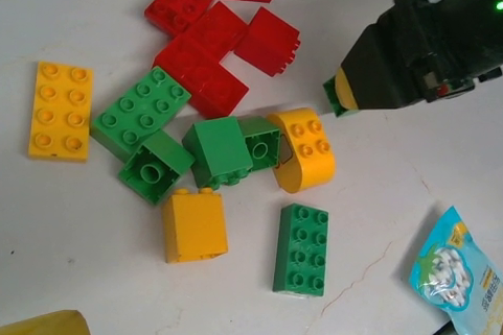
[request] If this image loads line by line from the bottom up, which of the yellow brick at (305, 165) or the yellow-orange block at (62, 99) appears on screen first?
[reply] the yellow brick
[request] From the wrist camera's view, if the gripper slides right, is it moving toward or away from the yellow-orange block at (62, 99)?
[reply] away from
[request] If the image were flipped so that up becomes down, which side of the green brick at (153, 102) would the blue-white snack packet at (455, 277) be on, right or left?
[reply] right
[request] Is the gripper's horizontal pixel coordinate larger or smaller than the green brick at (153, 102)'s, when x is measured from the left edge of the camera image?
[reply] larger
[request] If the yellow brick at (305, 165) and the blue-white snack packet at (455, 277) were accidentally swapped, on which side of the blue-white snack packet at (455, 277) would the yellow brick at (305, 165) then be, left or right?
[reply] right
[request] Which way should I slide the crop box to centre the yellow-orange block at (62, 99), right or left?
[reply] left
